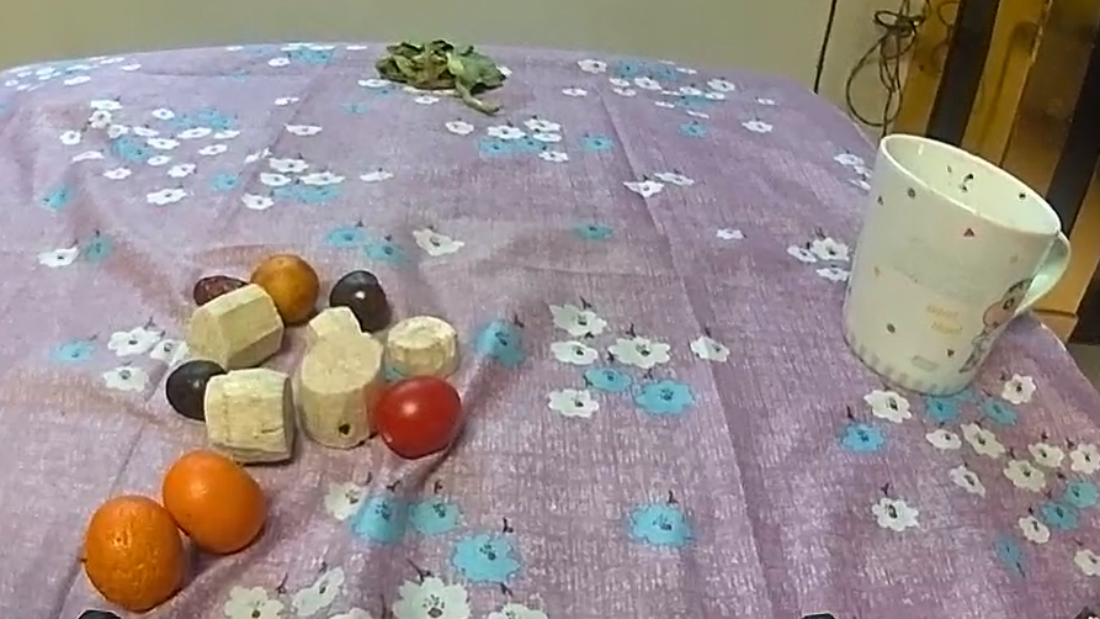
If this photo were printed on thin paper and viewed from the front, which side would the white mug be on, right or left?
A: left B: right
B
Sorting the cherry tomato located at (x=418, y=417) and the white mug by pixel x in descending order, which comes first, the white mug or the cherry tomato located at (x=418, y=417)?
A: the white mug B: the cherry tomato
A
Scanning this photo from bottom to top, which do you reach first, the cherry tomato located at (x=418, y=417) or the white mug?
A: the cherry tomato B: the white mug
A
